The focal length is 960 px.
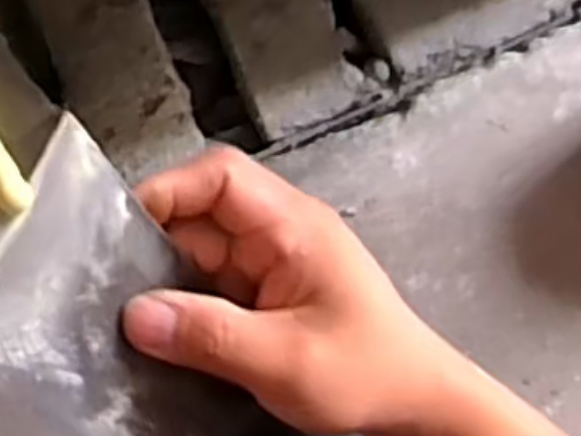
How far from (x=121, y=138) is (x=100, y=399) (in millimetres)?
695

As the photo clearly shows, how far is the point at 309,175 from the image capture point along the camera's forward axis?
92.7 cm

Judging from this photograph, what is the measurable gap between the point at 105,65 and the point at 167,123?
92 mm

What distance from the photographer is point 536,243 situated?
947mm

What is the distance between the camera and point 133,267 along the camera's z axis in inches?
12.19

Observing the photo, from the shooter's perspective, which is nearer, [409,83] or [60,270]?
[60,270]

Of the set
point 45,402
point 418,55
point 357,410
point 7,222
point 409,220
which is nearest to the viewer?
point 7,222

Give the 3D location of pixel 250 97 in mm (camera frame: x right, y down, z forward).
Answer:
(-43, -120, 994)

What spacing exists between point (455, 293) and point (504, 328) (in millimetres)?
53

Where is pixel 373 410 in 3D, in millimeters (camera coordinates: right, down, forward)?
(27, 66, 330)

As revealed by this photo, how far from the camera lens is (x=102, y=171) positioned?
0.288m

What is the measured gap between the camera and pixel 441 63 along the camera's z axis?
1.030 m

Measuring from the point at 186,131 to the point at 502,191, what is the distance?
308 millimetres

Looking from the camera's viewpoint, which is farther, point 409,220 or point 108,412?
point 409,220

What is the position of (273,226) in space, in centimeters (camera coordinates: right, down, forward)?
(-0.6, 0.3, 30.9)

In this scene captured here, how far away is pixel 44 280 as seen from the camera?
282 millimetres

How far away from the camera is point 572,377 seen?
928 mm

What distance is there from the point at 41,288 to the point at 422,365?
5.15 inches

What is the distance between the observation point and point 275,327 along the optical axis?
1.013ft

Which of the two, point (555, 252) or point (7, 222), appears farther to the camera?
point (555, 252)

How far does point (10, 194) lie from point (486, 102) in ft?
2.537

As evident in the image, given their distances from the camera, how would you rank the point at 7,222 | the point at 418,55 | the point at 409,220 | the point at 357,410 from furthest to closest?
the point at 418,55 > the point at 409,220 > the point at 357,410 > the point at 7,222

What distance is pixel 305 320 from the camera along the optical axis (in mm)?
312
